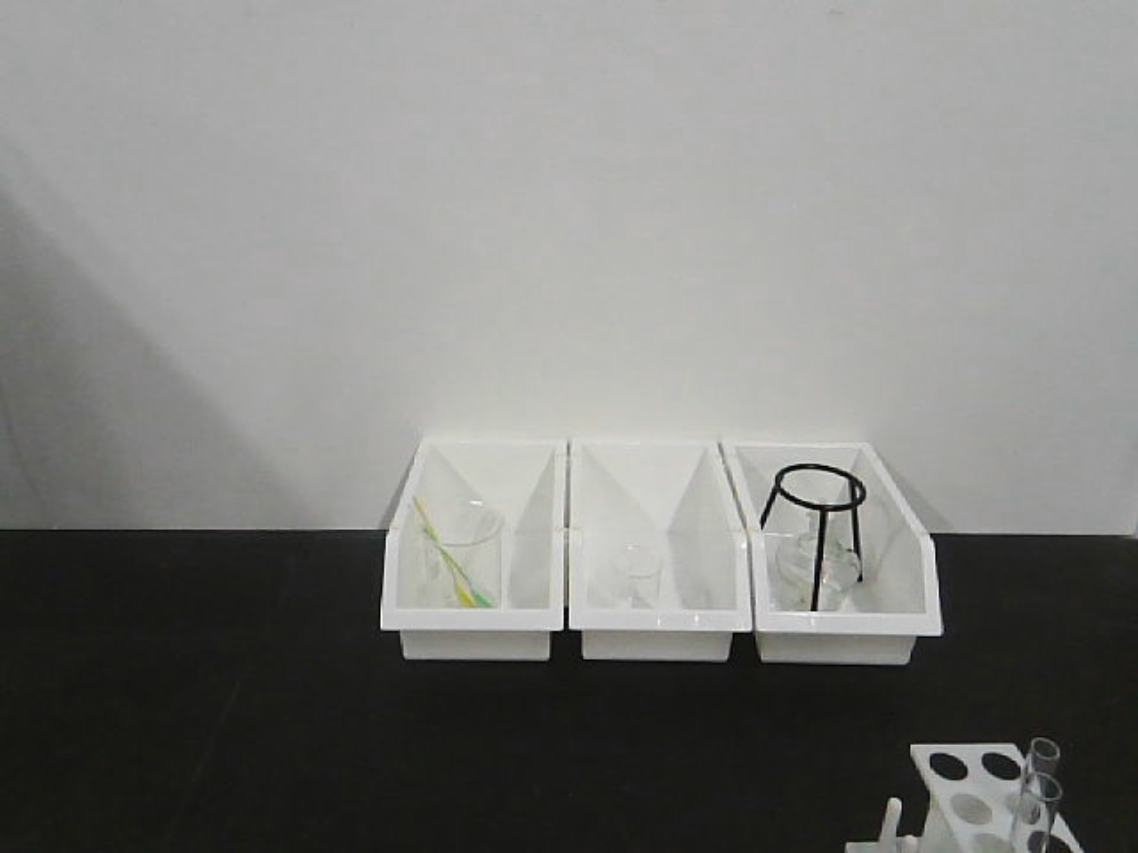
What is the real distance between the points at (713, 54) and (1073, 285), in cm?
41.7
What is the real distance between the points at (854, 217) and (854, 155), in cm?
5.7
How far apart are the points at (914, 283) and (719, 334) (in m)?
0.195
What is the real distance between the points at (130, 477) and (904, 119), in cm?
85.9
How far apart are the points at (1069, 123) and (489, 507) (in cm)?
66.2
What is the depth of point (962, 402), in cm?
90.6
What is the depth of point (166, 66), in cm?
77.4
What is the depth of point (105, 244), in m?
0.839
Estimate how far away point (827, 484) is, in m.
0.920
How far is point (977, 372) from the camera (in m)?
0.893
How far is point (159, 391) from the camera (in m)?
0.909
